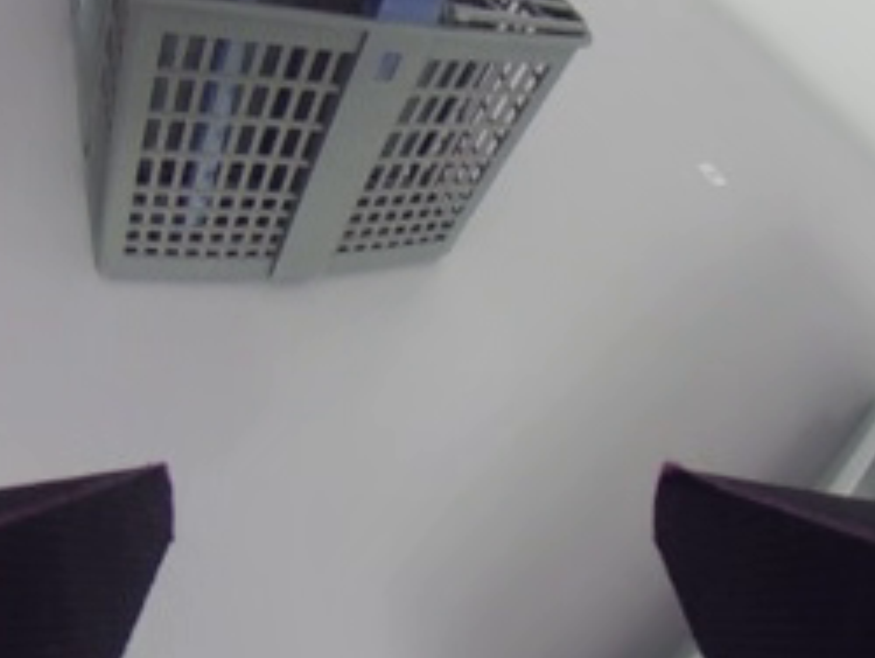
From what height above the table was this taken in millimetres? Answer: 223
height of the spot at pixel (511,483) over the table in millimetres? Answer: 0
